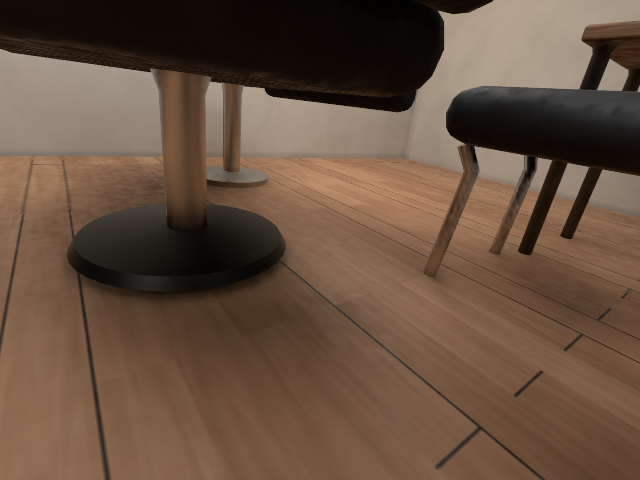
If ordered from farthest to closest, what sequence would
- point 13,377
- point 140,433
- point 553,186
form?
point 553,186
point 13,377
point 140,433

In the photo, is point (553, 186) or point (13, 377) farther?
point (553, 186)

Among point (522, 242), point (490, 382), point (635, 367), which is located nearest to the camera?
point (490, 382)

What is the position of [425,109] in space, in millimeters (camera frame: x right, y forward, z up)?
(1139, 3559, 1408)

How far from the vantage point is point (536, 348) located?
2.591 ft

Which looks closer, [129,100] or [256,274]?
[256,274]

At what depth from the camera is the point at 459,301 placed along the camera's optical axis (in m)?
0.953

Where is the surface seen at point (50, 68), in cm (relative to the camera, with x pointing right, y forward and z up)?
(-150.3, 183.9, 95.7)

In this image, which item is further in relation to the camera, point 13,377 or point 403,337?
point 403,337

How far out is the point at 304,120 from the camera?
9.547 feet

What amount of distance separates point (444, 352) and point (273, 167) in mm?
1990

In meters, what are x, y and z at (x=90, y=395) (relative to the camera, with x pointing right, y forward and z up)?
(-0.373, 0.536, -0.253)

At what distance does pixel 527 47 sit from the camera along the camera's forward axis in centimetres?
272.5

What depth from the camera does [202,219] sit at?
40.58 inches

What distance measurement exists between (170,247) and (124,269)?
0.451 ft

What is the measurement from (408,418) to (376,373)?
0.105 metres

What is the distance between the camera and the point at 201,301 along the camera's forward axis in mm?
807

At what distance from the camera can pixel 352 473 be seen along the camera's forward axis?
470 millimetres

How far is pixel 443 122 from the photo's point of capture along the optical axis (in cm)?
341.4

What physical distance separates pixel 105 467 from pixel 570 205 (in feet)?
9.768

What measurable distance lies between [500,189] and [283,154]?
1.849 metres

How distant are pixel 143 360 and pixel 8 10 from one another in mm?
540

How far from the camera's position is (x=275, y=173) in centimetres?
226.7
